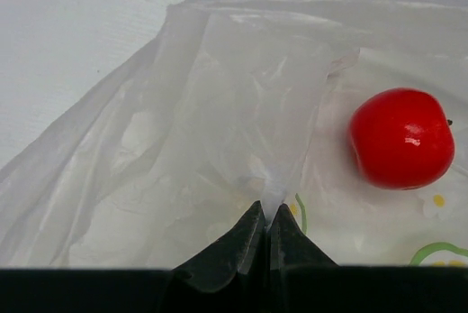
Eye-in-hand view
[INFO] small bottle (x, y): not in this picture
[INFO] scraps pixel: not in this picture
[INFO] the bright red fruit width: 2.5 inches
